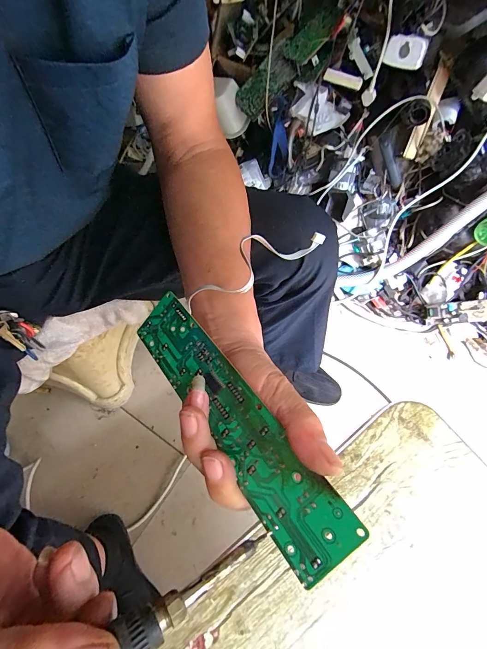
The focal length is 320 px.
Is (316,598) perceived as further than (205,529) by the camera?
No

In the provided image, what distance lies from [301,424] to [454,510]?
20.7 centimetres

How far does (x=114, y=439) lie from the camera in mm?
726

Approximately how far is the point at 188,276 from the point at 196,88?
0.17 metres

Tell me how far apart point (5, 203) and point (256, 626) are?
1.266 ft

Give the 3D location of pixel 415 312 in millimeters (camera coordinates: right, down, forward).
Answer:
(498, -34, 936)

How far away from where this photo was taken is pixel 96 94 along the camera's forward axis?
241 mm

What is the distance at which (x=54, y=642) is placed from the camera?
11.8 cm

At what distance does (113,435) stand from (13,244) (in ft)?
1.75

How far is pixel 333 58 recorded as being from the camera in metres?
0.76

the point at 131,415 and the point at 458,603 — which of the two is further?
the point at 131,415

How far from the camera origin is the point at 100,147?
0.29m

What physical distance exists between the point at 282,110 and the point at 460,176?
50.4 centimetres

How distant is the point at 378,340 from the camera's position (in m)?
0.94

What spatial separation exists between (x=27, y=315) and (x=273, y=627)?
1.442ft

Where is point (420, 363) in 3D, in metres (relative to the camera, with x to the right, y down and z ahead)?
(0.497, 0.111, 0.904)

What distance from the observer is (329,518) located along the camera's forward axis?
0.17 meters

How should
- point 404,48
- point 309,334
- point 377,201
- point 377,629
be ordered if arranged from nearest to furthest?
1. point 377,629
2. point 309,334
3. point 404,48
4. point 377,201

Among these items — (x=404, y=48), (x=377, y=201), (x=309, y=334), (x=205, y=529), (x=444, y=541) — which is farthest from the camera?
(x=377, y=201)

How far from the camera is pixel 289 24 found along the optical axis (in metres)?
0.82

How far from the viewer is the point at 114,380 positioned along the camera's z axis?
699mm

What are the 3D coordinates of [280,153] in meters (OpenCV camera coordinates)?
(0.104, -0.485, 0.916)

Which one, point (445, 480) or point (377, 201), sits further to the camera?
point (377, 201)
